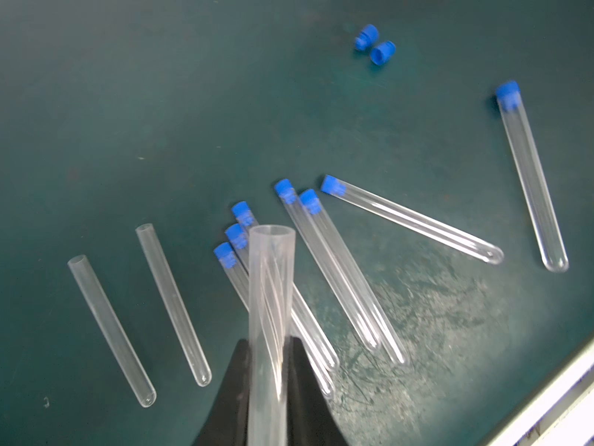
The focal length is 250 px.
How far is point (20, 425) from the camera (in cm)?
22.8
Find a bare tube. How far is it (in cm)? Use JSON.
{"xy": [79, 265], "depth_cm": 24.9}
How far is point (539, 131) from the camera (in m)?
0.23
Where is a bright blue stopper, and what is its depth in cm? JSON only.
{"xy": [309, 199], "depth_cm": 22.9}
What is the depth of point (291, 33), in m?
0.27
